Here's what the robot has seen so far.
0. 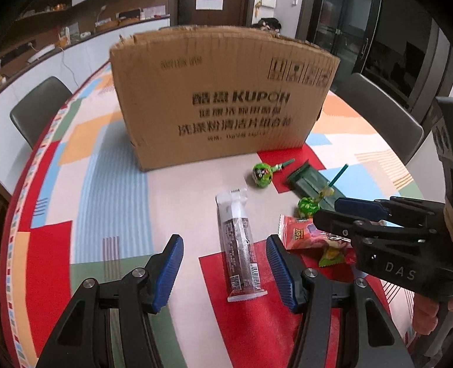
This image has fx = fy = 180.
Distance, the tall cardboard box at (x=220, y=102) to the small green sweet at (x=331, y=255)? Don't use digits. One hundred eighty-five millimetres.
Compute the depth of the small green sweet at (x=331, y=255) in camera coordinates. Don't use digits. One hundred forty-eight millimetres.
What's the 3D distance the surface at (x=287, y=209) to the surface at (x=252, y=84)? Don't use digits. One hundred thirty-five millimetres.
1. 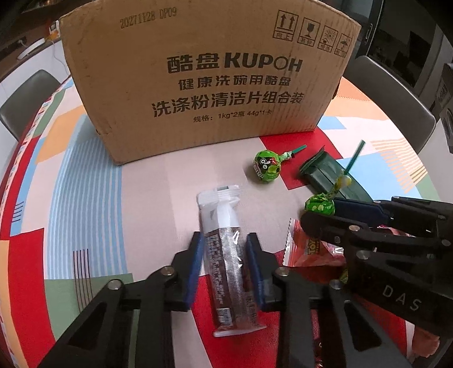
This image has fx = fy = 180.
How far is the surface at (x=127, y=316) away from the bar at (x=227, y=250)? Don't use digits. Seventy-four millimetres.
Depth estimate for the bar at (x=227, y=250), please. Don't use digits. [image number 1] One hundred twelve millimetres.
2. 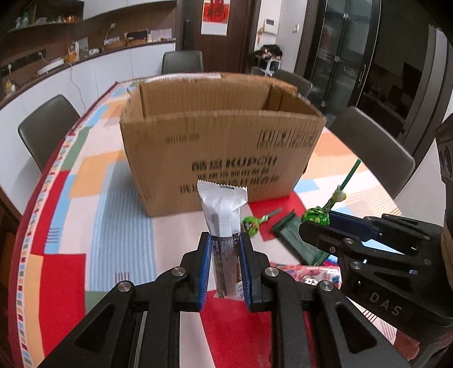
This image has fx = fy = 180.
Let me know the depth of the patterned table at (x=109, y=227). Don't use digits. Two hundred eighteen millimetres.
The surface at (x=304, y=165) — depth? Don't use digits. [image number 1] One hundred fifty-seven millimetres.
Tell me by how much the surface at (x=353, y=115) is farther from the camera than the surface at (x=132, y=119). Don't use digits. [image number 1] One hundred thirty-six millimetres.
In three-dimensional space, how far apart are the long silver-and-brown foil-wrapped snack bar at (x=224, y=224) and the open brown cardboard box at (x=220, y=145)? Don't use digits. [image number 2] Ninety-two millimetres.
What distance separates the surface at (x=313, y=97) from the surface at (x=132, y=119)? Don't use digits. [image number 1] One hundred sixty-four millimetres.
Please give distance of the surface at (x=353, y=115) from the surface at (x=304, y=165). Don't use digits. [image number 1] Two hundred twenty millimetres.
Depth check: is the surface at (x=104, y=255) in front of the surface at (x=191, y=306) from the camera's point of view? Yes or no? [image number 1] No.
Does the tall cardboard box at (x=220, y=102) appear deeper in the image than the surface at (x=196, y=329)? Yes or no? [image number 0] Yes.
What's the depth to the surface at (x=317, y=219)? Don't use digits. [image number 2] One hundred thirty-seven millimetres.
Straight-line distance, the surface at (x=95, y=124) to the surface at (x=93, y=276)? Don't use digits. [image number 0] Two hundred eighty-seven millimetres.
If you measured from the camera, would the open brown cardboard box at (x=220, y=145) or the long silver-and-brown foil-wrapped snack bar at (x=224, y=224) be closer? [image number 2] The long silver-and-brown foil-wrapped snack bar.
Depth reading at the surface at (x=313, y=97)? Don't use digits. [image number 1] One hundred forty-nine millimetres.
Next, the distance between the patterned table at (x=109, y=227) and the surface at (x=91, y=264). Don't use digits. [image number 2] Sixty-three millimetres.
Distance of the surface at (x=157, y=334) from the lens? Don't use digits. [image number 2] Forty millimetres.
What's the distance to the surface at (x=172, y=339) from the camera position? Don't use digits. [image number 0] One hundred three millimetres.
